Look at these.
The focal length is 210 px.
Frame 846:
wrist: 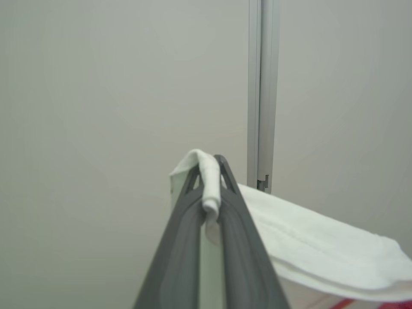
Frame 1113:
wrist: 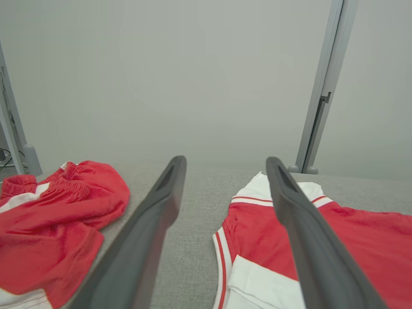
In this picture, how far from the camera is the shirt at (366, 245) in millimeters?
Close to 240 mm.

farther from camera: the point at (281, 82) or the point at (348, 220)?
The point at (281, 82) is farther.

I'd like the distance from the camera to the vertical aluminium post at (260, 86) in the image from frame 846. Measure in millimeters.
Its depth is about 450 mm.

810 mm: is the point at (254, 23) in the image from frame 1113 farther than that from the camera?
No

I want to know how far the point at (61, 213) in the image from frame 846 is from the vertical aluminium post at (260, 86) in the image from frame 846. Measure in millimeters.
Close to 479 mm.

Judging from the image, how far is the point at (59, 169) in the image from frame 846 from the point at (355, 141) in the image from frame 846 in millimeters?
I'd say 681 mm.

